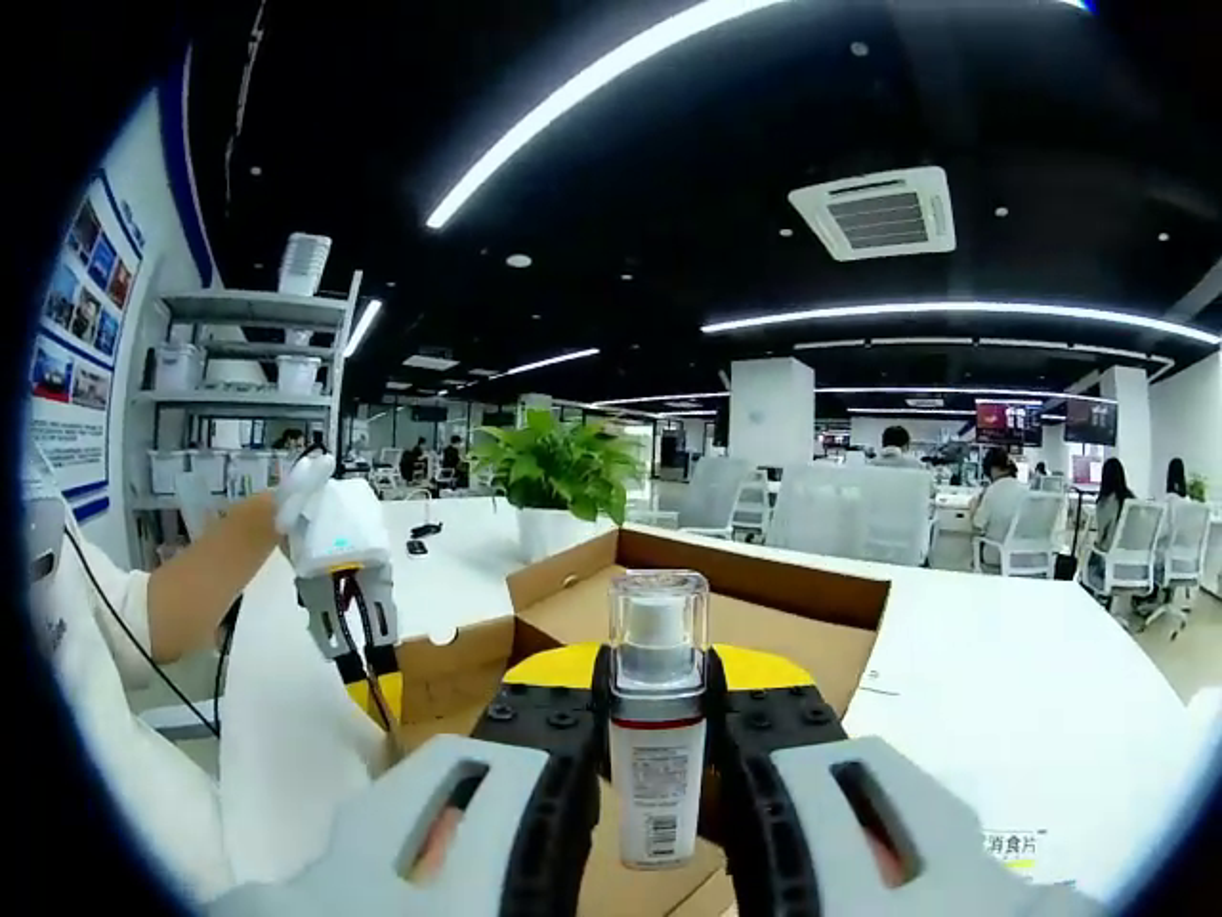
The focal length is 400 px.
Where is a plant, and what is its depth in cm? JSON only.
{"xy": [548, 463], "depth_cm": 77.9}
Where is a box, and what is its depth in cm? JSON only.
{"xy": [808, 616], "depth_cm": 31.0}
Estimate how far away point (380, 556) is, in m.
0.22
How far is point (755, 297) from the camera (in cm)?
351.0
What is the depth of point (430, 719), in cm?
27.0
